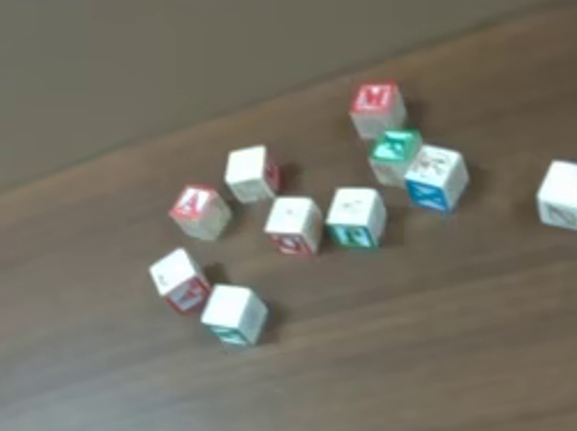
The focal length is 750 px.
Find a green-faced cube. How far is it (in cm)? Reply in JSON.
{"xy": [354, 217], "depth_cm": 51.1}
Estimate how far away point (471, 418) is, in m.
0.439
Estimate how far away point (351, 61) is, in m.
0.621
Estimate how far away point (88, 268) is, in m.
0.625
